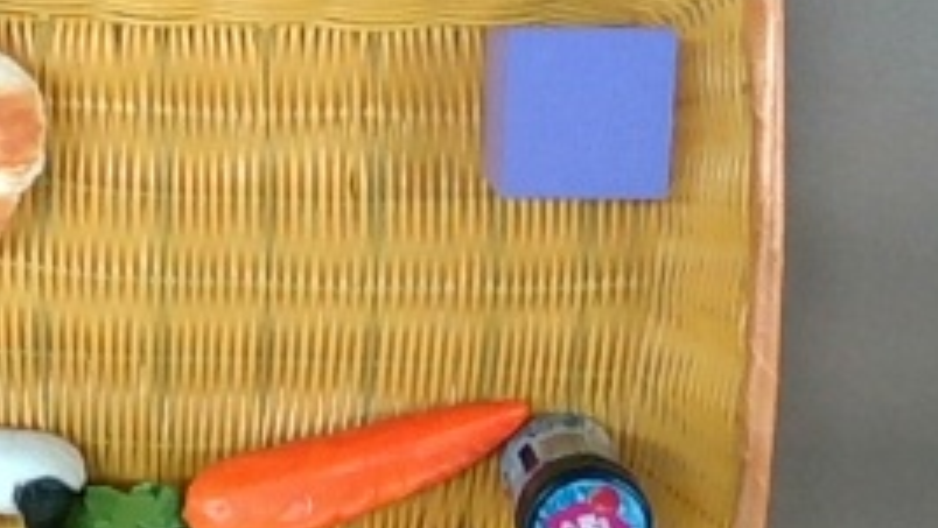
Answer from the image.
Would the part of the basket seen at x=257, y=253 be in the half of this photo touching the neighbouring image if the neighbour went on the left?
yes
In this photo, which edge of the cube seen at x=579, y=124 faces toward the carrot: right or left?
left
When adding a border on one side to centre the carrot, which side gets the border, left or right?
left
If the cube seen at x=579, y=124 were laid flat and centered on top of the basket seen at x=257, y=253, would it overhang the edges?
no
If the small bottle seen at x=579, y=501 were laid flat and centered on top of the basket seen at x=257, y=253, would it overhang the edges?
no
